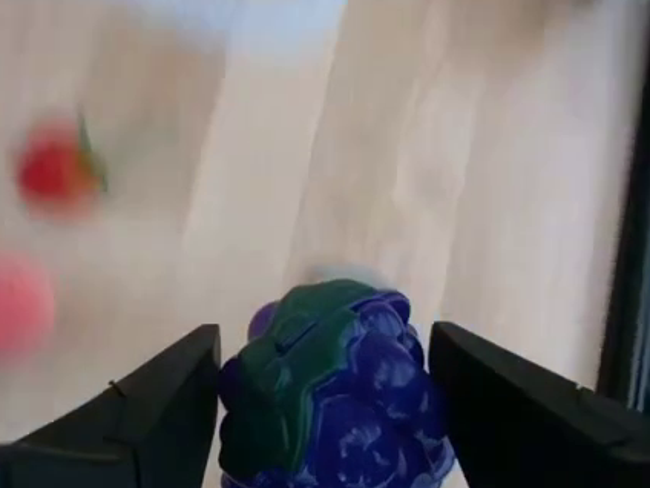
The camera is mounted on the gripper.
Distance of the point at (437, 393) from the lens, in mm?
Around 91 mm.
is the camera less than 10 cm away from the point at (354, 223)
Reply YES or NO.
NO
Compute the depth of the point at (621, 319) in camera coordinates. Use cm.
The camera is 34.1 cm from the point at (621, 319).
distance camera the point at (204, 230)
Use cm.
Looks like 18.0 cm.
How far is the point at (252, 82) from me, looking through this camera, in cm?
About 19.4 cm.
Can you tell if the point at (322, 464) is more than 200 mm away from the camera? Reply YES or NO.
NO
